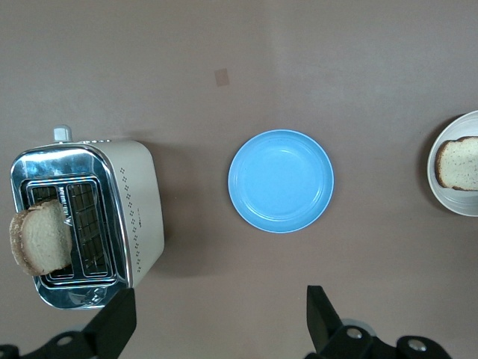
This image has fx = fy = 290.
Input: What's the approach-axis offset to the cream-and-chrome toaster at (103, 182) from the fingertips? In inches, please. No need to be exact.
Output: 9
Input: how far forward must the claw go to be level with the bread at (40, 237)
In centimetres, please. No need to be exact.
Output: 23
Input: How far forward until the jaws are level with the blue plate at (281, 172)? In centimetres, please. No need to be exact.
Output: 40
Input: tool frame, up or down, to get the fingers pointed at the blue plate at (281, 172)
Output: up
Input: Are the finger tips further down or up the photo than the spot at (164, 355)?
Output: up
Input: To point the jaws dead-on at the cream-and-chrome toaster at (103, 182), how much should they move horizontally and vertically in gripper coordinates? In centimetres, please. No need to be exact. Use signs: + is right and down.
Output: (-18, -4)
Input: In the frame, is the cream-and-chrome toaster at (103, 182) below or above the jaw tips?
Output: above
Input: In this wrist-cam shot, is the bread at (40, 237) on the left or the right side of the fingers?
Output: left
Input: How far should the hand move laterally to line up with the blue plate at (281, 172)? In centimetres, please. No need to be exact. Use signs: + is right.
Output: +9
